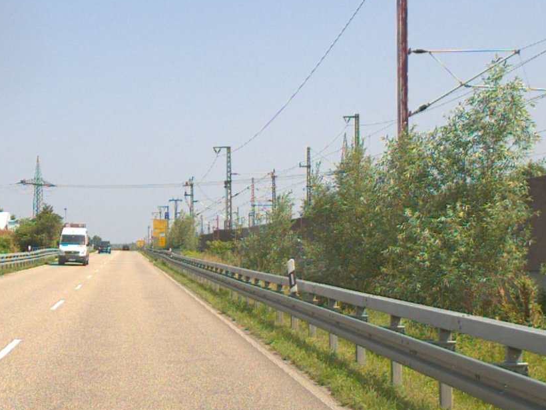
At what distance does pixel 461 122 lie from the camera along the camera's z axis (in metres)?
21.1

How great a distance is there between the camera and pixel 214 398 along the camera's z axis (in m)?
10.8

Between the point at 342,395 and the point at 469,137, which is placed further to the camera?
the point at 469,137

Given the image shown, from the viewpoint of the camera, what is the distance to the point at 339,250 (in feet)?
95.2

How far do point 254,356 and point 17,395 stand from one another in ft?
16.4

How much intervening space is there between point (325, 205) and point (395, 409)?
19.4 meters

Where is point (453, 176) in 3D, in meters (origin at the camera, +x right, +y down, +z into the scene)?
(3.36, -0.50, 20.66)

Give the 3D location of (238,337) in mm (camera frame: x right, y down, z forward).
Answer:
(-593, 2128, 18178)

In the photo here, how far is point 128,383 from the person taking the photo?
39.0 feet

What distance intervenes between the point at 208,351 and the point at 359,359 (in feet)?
7.27

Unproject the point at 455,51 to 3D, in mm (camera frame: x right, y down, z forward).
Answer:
(6593, -5315, 40435)

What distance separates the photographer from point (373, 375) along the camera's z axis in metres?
12.4

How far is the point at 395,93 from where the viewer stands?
40366 millimetres

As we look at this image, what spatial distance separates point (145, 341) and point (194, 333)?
5.98 ft

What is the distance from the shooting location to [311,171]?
94.6ft

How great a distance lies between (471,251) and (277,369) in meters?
7.38

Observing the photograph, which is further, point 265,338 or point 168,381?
point 265,338

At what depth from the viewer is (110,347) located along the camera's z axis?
625 inches

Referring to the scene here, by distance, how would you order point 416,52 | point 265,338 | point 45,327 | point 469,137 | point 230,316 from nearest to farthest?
point 265,338, point 45,327, point 469,137, point 230,316, point 416,52

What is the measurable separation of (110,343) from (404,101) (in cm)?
2528

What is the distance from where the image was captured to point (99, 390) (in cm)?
1108

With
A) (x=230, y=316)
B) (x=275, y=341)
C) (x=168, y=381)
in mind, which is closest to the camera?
(x=168, y=381)

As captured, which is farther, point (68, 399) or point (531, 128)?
point (531, 128)
